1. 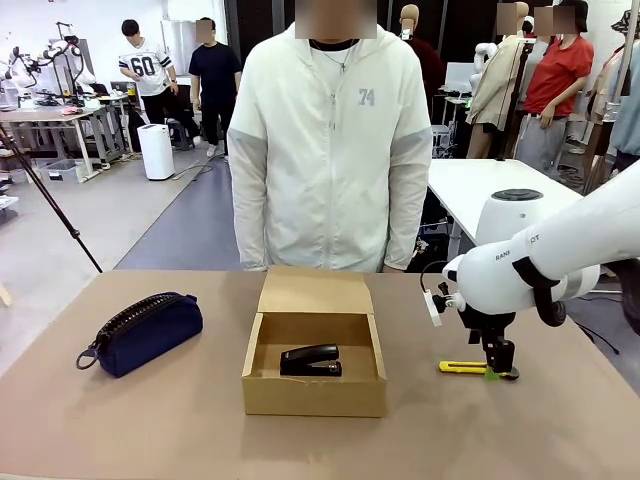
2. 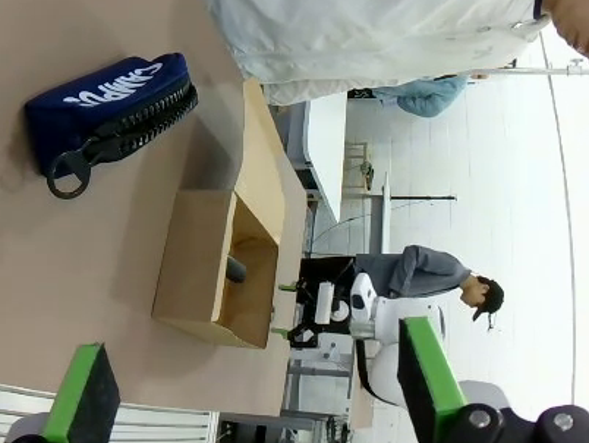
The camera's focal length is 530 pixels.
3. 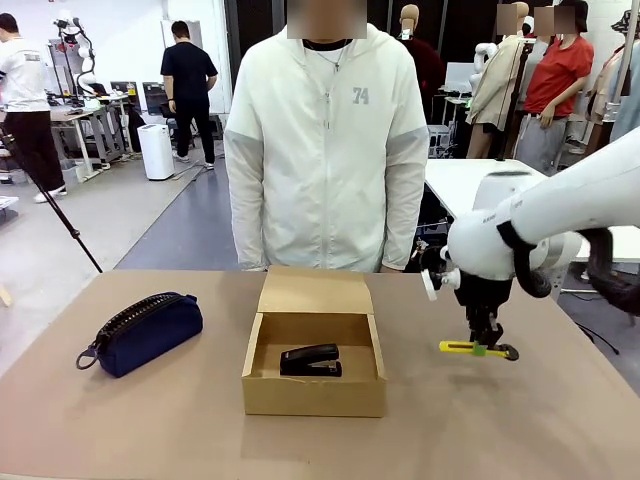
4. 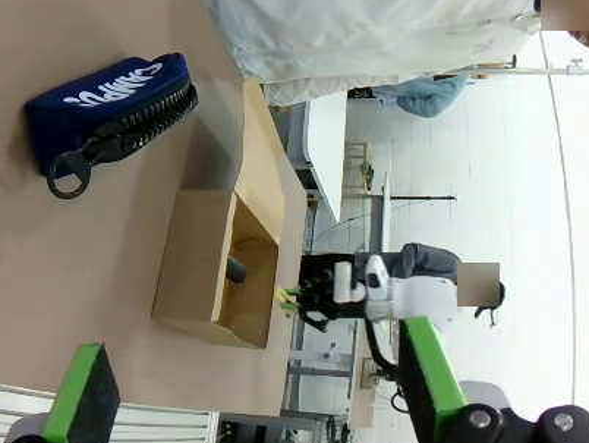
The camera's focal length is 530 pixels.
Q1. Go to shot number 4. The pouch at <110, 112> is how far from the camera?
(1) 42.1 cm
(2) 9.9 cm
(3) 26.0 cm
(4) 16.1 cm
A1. (1) 42.1 cm

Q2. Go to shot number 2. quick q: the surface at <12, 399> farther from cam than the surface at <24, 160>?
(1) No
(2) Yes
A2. (2) Yes

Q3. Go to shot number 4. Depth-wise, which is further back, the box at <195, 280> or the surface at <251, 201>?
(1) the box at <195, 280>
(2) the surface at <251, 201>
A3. (2) the surface at <251, 201>

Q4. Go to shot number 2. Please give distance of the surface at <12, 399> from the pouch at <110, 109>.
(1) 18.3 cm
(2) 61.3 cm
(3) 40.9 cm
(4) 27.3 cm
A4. (3) 40.9 cm

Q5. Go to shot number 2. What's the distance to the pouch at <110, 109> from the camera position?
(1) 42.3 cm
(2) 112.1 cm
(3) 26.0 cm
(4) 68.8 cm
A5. (1) 42.3 cm

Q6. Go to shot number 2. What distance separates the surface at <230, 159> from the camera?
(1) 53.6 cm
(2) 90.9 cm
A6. (2) 90.9 cm

